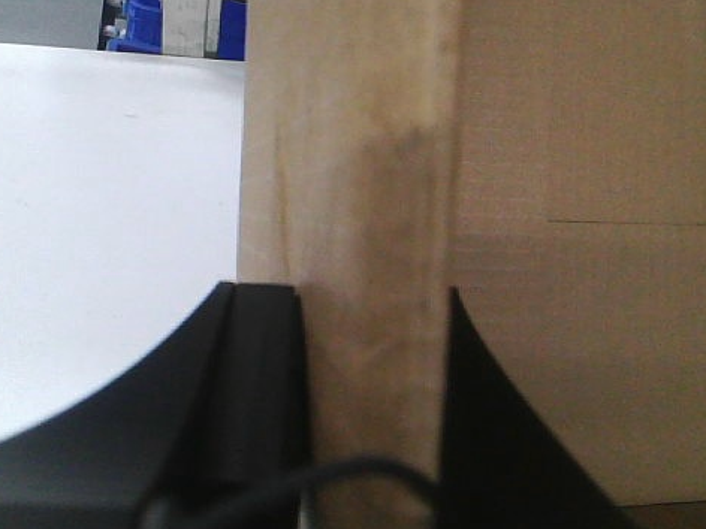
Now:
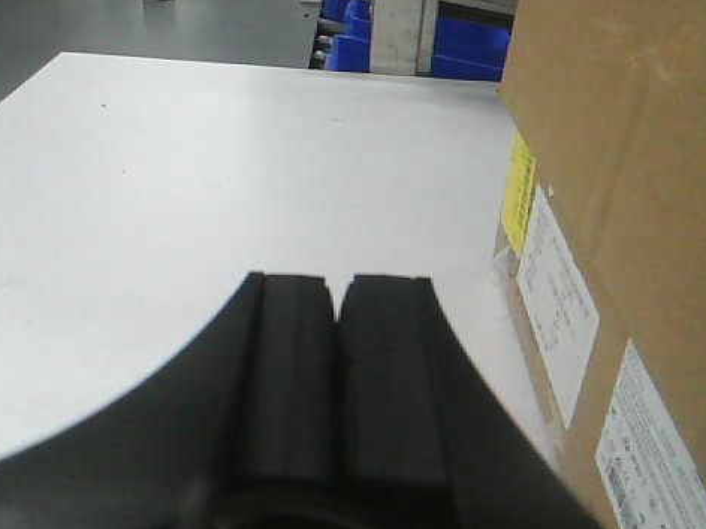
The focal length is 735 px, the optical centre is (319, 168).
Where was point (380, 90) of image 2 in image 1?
[172, 77]
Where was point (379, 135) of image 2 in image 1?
[169, 132]
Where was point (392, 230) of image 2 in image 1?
[180, 238]
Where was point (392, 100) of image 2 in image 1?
[181, 90]
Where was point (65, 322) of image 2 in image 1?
out of view
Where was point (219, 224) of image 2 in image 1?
[35, 245]
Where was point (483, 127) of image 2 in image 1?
hidden
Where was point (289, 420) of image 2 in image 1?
on the gripper
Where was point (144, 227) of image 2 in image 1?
out of view
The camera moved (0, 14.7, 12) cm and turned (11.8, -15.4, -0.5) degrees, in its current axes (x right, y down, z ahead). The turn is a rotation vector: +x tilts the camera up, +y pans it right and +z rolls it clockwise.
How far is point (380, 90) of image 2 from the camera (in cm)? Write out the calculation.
Same point in image 1: (172, 77)
Lens distortion: small
With the camera's turn undone = (172, 77) rotated by (-11.8, 15.4, 0.5) degrees = (373, 230)
Parallax in y = 230 - 90 = 140 px
Pixels from centre = 230 - 168 = 62 px
Depth = (focal length * move down - pixels from centre * move ahead) / parallax = (735 * 14.7 - 62 * 12) / 140 = (10804.5 - 744) / 140 = 10060.5 / 140 = 71.9 cm
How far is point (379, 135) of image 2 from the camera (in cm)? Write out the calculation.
Same point in image 1: (169, 132)
Lens distortion: small
With the camera's turn undone = (169, 132) rotated by (-11.8, 15.4, 0.5) degrees = (368, 284)
Parallax in y = 284 - 135 = 149 px
Pixels from centre = 284 - 168 = 116 px
Depth = (focal length * move down - pixels from centre * move ahead) / parallax = (735 * 14.7 - 116 * 12) / 149 = (10804.5 - 1392) / 149 = 9412.5 / 149 = 63.2 cm
